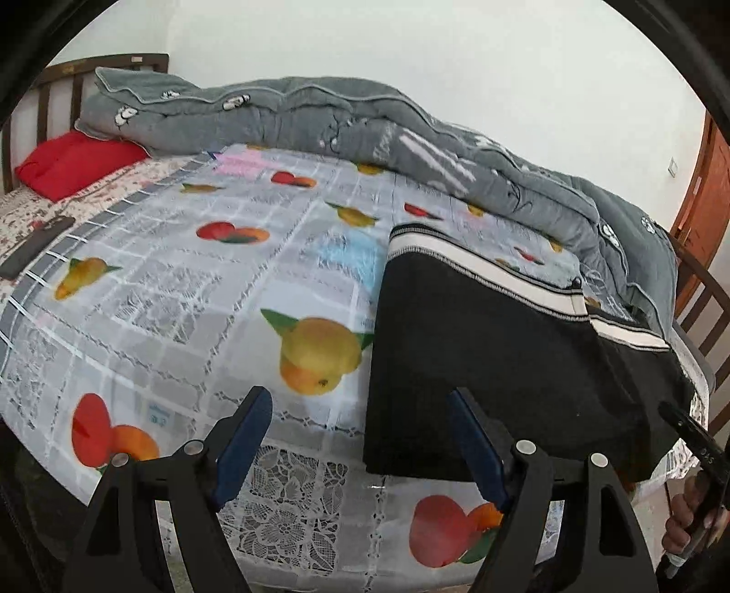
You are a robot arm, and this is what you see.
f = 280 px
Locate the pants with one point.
x=492, y=366

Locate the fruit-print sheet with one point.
x=192, y=292

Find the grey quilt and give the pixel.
x=410, y=149

